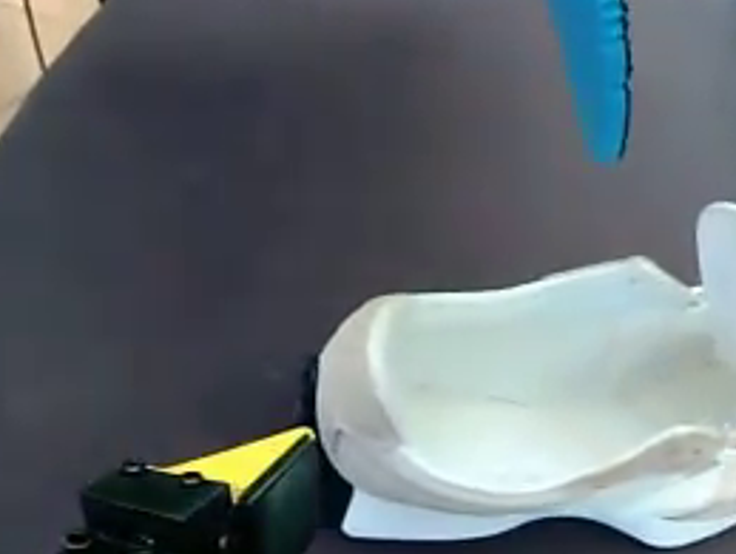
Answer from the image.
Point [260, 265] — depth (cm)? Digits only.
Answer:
33.7
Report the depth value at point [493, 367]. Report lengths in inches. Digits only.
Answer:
9.8
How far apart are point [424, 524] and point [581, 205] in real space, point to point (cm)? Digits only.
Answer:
22.8
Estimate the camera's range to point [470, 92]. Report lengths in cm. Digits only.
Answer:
41.8
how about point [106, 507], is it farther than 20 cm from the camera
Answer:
No.
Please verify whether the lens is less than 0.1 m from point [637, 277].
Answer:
No.
